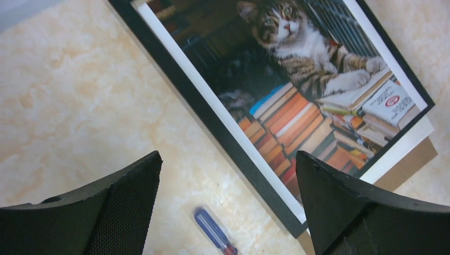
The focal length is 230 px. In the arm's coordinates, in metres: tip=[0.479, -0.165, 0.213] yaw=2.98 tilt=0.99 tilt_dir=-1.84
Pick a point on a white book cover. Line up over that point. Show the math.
White book cover: at (389, 104)
Spot straight below the gripper: (207, 154)
Offset right in the image ≈ 0.315 m
Offset up in the image ≈ 0.088 m
Image right, in the arm's axes = (cos(yaw), sin(yaw)) = (cos(2.98), sin(2.98)) = (-0.987, 0.161)
Image up, in the arm's axes = (-sin(yaw), cos(yaw)) = (-0.161, -0.987)
Move = offset right × image right + offset up × image up = 0.315 × (-0.987, 0.161) + 0.088 × (-0.161, -0.987) = (-0.325, -0.036) m
New position = tip + move = (0.479, -0.165) + (-0.325, -0.036) = (0.154, -0.201) m
Length of the move = √((-0.325)² + (-0.036)²) = 0.327 m
Lined up to begin with (within 0.02 m)? 0.327 ≥ 0.02, so no
